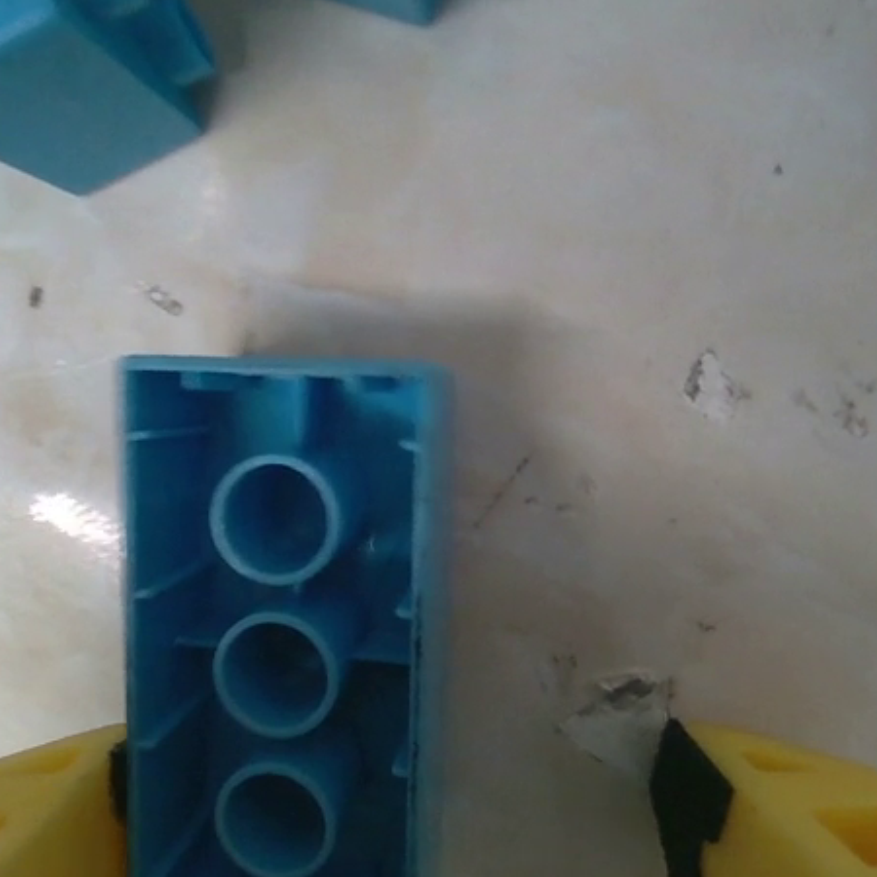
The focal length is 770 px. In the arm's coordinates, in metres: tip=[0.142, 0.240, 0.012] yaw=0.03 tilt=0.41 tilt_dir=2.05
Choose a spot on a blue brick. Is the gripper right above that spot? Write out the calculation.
Blue brick: at (38, 75)
Where the gripper would land: (412, 761)
Error right in the picture ≈ -0.032 m
Error up in the picture ≈ 0.075 m
Picture right, in the arm's axes = (cos(yaw), sin(yaw)) = (cos(0.03), sin(0.03)) = (1.000, 0.030)
Picture up, in the arm's axes = (-sin(yaw), cos(yaw)) = (-0.030, 1.000)
Move = error right × picture right + error up × picture up = -0.032 × (1.000, 0.030) + 0.075 × (-0.030, 1.000) = (-0.034, 0.074) m
Goal = tip + move = (0.142, 0.240) + (-0.034, 0.074) = (0.108, 0.314) m
Length of the move = √((-0.034)² + 0.074²) = 0.081 m
Lined up (within 0.02 m)? 0.081 ≥ 0.02, so no
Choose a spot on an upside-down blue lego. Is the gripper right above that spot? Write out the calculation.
Upside-down blue lego: at (283, 657)
Where the gripper would land: (412, 761)
Error right in the picture ≈ -0.014 m
Error up in the picture ≈ 0.014 m
Picture right, in the arm's axes = (cos(yaw), sin(yaw)) = (cos(0.03), sin(0.03)) = (1.000, 0.030)
Picture up, in the arm's axes = (-sin(yaw), cos(yaw)) = (-0.030, 1.000)
Move = error right × picture right + error up × picture up = -0.014 × (1.000, 0.030) + 0.014 × (-0.030, 1.000) = (-0.014, 0.014) m
Goal = tip + move = (0.142, 0.240) + (-0.014, 0.014) = (0.128, 0.254) m
Length of the move = √((-0.014)² + 0.014²) = 0.01980 m
Lined up (within 0.02 m)? 0.01980 < 0.02, so yes
